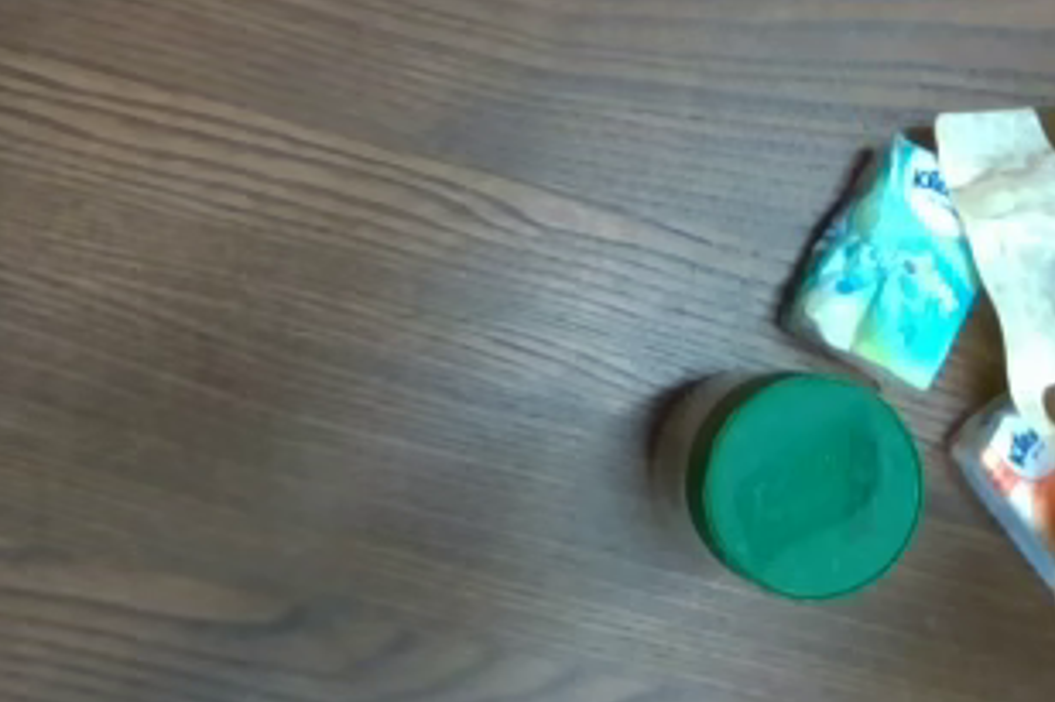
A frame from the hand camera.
gripper opening for the teal packet at (892, 279) (m): 0.05
depth at the teal packet at (892, 279) (m): 0.37
the green-lidded can range from camera (m): 0.32
